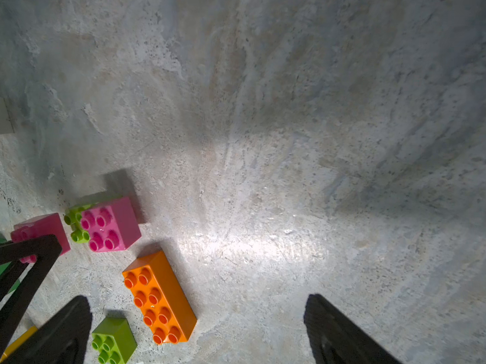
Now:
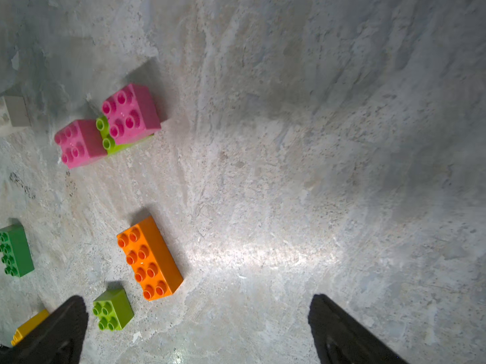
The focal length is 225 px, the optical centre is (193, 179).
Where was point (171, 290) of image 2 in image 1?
[186, 337]
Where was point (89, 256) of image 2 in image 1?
[86, 281]
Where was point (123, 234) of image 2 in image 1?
[131, 274]
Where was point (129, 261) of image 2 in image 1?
[137, 302]
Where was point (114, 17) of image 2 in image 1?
[123, 14]
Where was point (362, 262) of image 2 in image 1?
[413, 333]
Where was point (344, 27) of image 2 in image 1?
[434, 68]
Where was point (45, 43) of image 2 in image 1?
[30, 34]
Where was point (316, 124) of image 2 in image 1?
[380, 179]
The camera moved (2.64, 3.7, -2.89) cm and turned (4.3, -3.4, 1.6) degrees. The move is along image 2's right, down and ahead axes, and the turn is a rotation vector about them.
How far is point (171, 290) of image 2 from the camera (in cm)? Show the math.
Match in image 1: (186, 337)
Lens distortion: small, but non-square pixels can throw off triangulation
Depth ~ 19.1 cm
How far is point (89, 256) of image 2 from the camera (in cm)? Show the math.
Match in image 1: (86, 281)
Lens distortion: small, but non-square pixels can throw off triangulation
Depth ~ 26.1 cm
